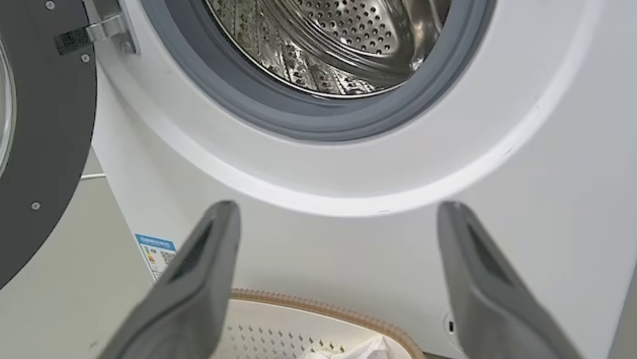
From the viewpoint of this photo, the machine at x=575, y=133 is 38 cm away.
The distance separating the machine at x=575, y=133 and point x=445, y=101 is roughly 11 cm.
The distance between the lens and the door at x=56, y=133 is 51 cm.
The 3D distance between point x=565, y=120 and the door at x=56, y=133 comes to 47 cm.
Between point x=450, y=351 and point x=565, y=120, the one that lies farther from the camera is point x=450, y=351.
